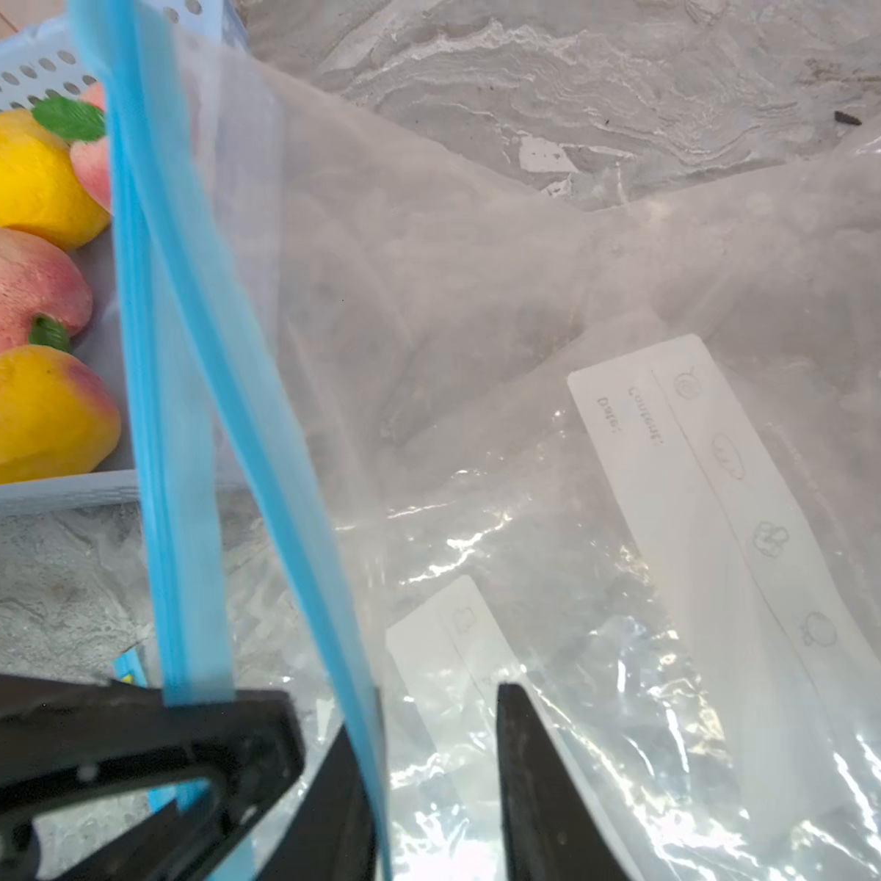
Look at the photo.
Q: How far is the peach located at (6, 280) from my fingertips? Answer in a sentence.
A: The peach located at (6, 280) lies roughly 334 mm from the fingertips.
